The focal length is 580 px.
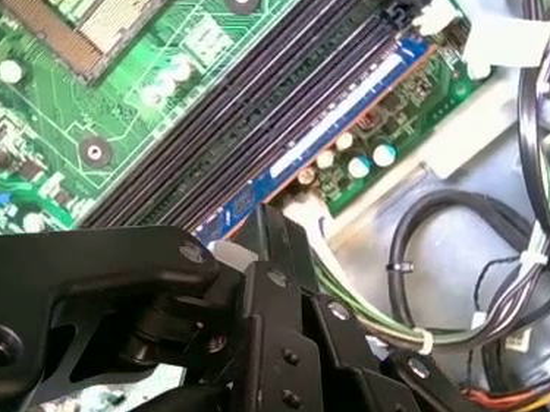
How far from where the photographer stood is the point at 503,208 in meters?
0.242

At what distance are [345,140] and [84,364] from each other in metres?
0.131

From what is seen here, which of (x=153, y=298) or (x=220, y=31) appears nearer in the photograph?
(x=153, y=298)

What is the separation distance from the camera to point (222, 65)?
20.4 centimetres

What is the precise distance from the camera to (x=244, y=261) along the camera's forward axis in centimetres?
13.1

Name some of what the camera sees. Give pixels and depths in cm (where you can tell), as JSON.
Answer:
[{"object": "bundled cables", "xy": [541, 72]}, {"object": "ram", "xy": [321, 145], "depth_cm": 18.2}]

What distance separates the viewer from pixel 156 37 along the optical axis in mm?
198

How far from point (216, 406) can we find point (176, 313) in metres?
0.027

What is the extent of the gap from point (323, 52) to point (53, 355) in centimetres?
14.8

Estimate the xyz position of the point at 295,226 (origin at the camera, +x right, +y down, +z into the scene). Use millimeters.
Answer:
(5, 6, 158)

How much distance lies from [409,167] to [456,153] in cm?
1.8

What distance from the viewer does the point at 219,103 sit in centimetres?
20.3

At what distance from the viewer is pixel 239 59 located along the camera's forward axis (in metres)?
0.198

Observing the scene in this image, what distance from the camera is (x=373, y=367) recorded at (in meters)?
0.109

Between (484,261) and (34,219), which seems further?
(484,261)

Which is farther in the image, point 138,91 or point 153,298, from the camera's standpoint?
point 138,91

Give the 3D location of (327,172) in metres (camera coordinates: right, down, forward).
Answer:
(0.019, -0.012, 0.218)

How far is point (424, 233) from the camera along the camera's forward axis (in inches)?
9.74
